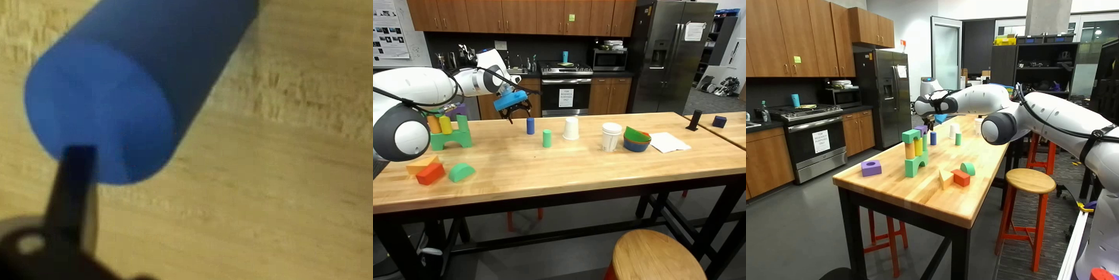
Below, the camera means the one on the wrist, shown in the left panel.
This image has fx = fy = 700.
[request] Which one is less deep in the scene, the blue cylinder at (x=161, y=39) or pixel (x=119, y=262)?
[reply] blue cylinder at (x=161, y=39)
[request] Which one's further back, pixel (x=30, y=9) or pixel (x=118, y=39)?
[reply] pixel (x=30, y=9)
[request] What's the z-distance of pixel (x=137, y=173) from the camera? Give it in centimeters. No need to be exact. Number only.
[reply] 16
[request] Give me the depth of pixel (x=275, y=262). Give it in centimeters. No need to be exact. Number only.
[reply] 26
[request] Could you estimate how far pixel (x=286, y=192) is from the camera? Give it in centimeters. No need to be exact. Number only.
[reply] 24
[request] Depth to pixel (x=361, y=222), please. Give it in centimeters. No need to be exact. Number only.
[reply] 24
